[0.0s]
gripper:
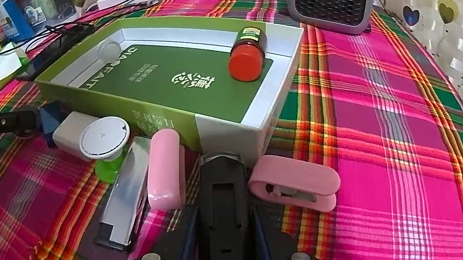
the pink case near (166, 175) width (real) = 2.0 centimeters
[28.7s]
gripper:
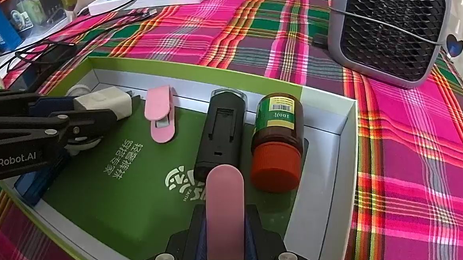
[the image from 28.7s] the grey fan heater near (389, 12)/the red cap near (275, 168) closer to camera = The red cap
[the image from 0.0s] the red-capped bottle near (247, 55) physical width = 2.9 centimeters
